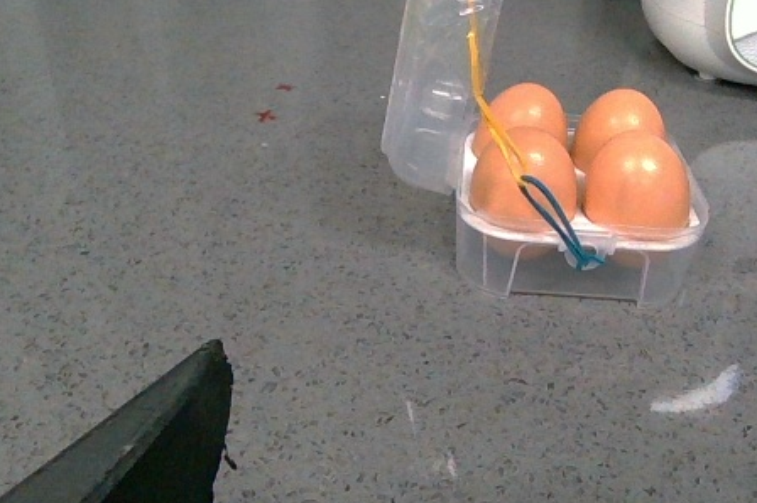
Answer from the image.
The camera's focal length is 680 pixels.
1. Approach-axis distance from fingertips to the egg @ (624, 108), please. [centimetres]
Along where the gripper points, the separation between its tips and the egg @ (624, 108) is 20.3 cm.
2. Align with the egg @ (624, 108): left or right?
The egg @ (624, 108) lies to the gripper's right.
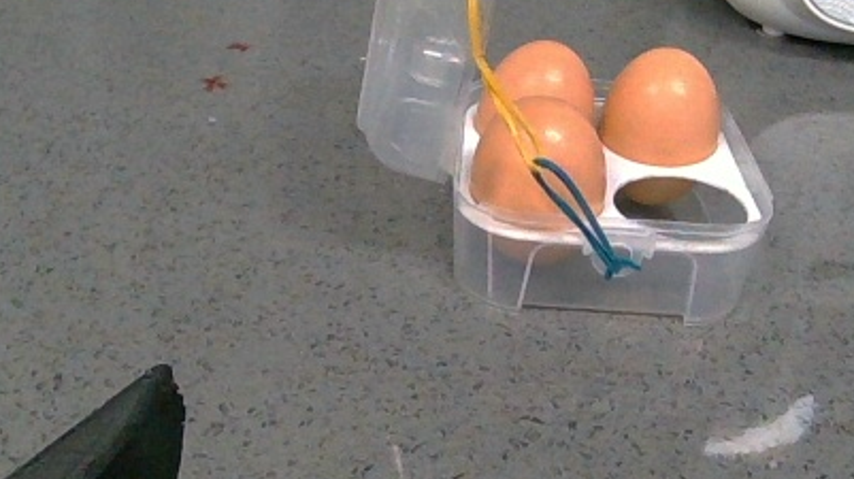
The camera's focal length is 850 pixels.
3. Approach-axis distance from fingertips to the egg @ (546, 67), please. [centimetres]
Along where the gripper points, the separation between its tips and the egg @ (546, 67) is 19.9 cm.
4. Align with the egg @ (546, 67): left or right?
The egg @ (546, 67) lies to the gripper's right.
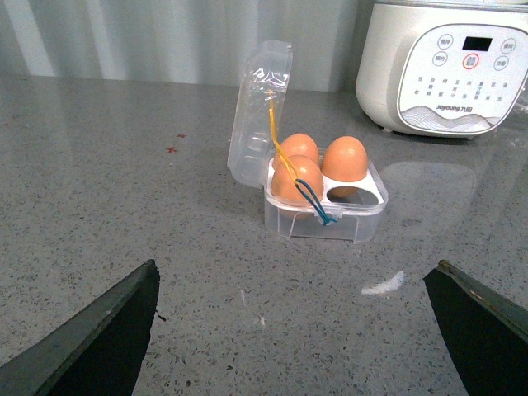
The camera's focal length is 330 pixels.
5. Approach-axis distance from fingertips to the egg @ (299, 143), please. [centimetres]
Along where the gripper points, the separation between its tips and the egg @ (299, 143) is 20.0 cm.
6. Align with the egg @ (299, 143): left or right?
The egg @ (299, 143) lies to the gripper's right.
